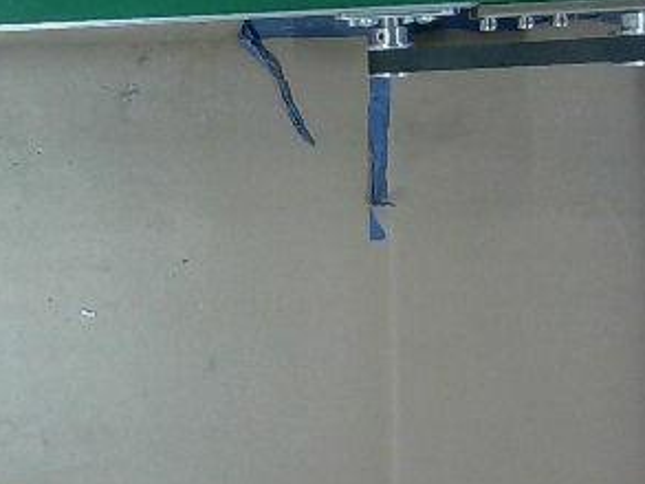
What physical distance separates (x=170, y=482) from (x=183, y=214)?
132mm

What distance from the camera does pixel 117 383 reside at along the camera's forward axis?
19.60 inches

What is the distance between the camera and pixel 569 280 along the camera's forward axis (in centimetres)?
49.2

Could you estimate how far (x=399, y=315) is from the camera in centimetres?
49.4

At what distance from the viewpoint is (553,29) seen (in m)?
0.41

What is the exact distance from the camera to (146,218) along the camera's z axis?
484 mm

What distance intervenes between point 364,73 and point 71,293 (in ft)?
0.57

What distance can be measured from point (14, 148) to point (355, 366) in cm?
19.3

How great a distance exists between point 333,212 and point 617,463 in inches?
7.17

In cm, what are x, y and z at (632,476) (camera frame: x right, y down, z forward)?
(14.8, 11.2, 50.9)

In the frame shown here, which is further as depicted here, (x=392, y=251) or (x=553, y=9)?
(x=392, y=251)

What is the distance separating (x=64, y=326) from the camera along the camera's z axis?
49.2 cm

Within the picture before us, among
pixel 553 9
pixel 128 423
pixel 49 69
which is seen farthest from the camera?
pixel 128 423

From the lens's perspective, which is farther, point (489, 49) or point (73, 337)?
point (73, 337)

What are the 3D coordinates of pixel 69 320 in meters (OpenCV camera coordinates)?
(-0.122, 0.037, 0.492)

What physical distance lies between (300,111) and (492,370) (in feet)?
0.51

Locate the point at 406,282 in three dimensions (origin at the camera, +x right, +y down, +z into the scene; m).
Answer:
(0.039, 0.019, 0.491)

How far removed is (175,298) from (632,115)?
9.11 inches

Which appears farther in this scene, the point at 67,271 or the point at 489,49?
the point at 67,271

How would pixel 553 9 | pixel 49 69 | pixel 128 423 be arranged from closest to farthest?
pixel 553 9
pixel 49 69
pixel 128 423

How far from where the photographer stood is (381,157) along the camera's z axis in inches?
18.93

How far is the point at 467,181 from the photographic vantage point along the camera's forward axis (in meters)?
0.48

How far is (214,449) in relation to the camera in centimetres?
50.4
